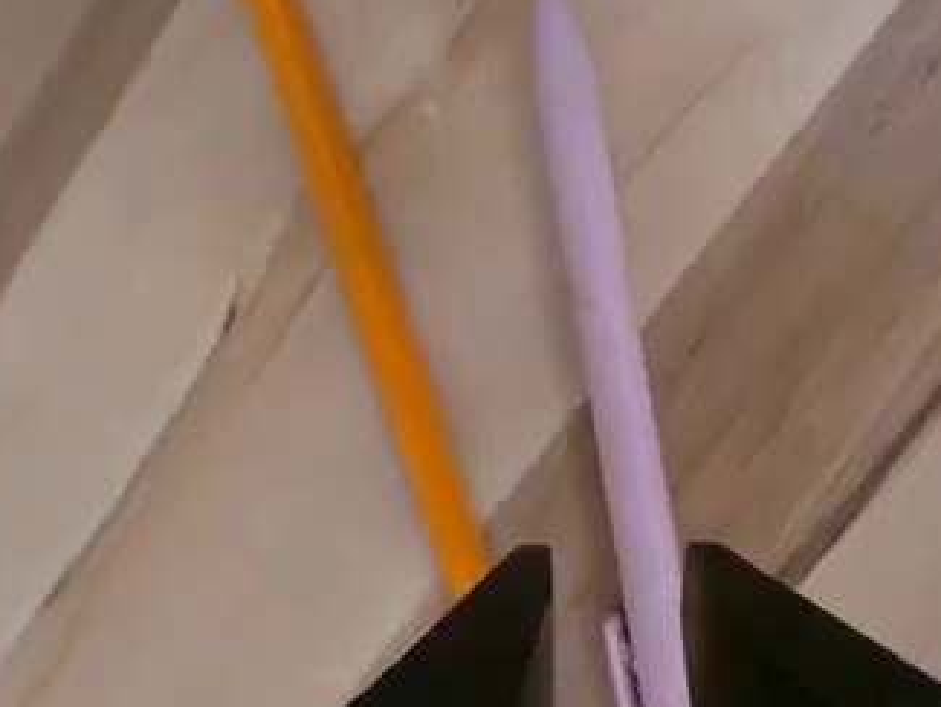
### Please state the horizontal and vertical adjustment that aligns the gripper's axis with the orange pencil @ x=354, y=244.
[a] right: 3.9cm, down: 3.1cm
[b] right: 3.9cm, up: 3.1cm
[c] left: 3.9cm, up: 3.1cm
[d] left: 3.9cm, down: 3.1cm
[c]

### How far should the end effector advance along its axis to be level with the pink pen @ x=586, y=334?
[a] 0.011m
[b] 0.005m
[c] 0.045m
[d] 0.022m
[c]

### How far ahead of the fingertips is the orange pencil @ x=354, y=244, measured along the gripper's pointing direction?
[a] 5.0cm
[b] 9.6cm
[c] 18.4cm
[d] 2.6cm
[a]

